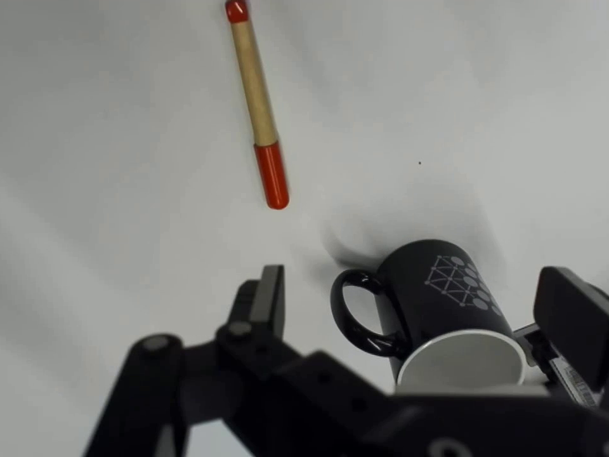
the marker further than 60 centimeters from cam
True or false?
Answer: false
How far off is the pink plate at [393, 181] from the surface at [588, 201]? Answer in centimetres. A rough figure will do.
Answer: not in this picture
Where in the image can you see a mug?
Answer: [423, 278]
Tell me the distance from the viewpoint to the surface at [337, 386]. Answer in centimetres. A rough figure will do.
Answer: roughly 9 centimeters
